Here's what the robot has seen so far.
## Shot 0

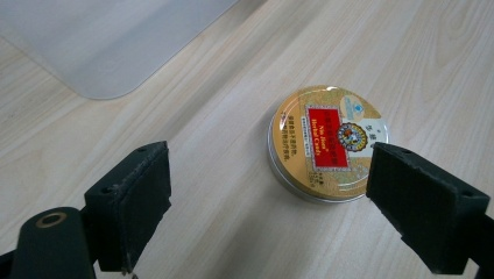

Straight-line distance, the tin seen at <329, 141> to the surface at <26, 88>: 19.7 centimeters.
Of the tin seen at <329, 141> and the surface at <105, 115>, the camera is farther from the surface at <105, 115>.
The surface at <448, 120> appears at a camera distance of 18.4 centimeters.
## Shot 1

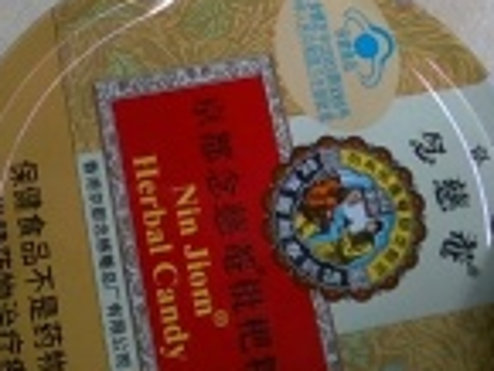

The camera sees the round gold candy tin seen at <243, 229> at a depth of 8.4 centimeters.
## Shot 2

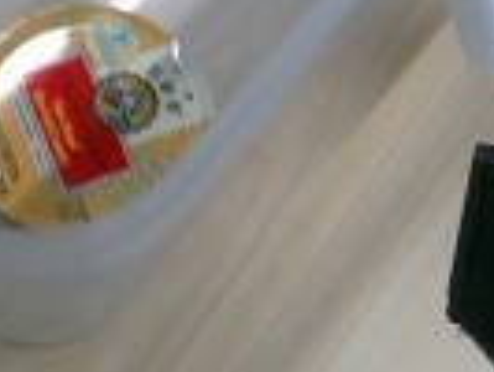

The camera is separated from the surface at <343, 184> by 24.9 centimeters.
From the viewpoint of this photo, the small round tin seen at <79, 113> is 21.0 centimeters away.
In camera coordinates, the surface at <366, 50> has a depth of 26.8 centimeters.
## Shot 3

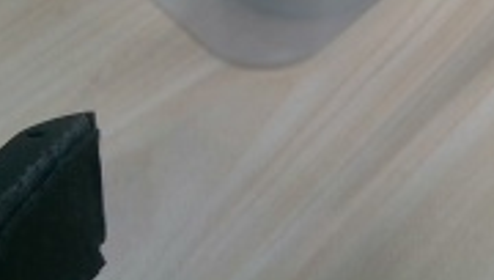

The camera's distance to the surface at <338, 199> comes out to 18.2 centimeters.
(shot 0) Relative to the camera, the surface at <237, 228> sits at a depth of 14.2 centimeters.
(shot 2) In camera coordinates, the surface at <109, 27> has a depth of 22.1 centimeters.
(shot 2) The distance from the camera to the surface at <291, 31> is 26.5 centimeters.
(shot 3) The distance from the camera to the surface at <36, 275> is 7.7 centimeters.
